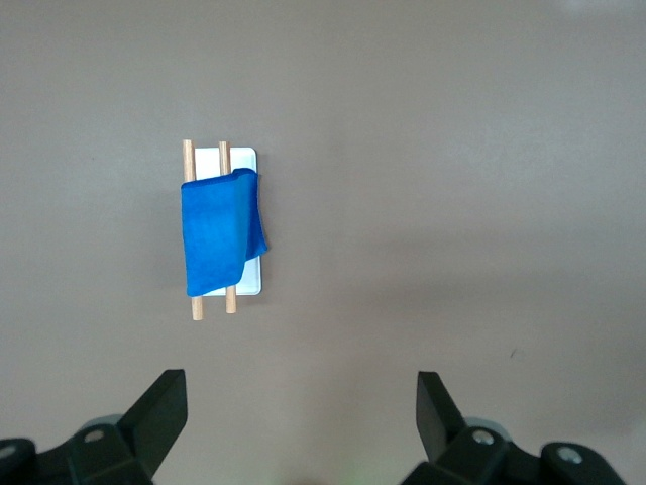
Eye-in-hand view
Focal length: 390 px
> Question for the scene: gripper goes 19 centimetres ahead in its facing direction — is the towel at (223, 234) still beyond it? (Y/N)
Y
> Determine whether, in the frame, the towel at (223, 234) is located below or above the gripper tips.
above
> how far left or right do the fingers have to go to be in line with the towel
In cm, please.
left 12.8 centimetres
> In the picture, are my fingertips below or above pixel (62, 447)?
above
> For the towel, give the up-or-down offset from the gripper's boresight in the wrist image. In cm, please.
up 4.6 centimetres
